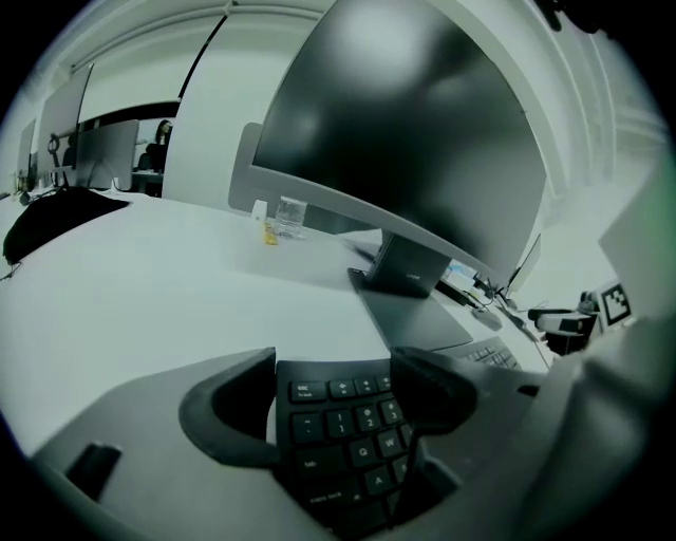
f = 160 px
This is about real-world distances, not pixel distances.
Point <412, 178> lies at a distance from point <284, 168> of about 110 millimetres.
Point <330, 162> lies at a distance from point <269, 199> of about 374 millimetres.
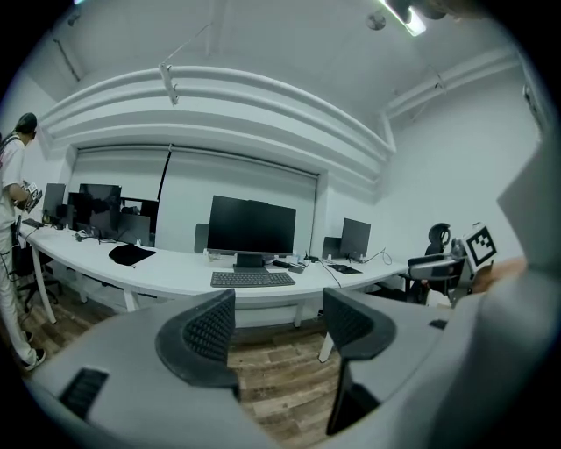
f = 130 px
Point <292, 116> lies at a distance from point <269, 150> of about 398 millimetres.
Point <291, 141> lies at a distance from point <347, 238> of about 1212 millimetres.
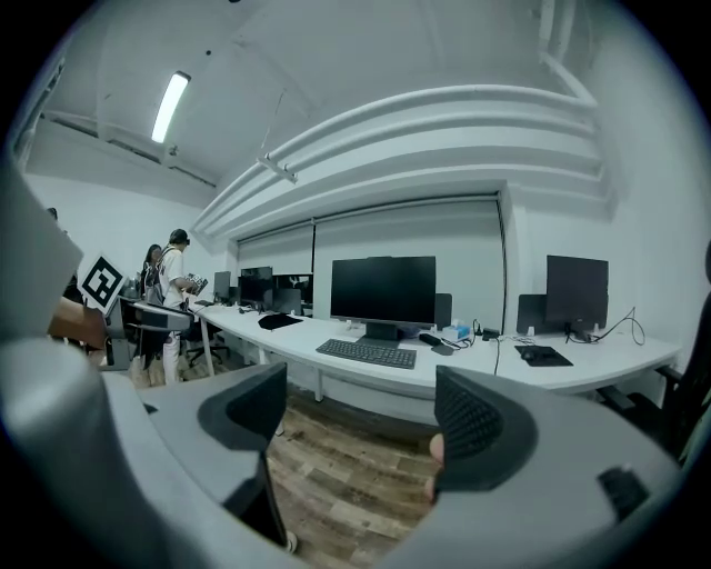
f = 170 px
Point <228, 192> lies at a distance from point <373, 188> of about 1618 millimetres.
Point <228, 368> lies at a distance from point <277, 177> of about 2348 millimetres.
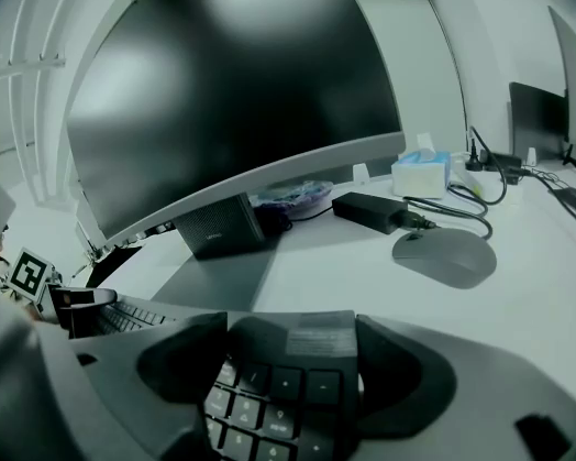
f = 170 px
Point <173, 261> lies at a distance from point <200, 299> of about 250 millimetres.
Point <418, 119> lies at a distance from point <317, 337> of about 532 millimetres.
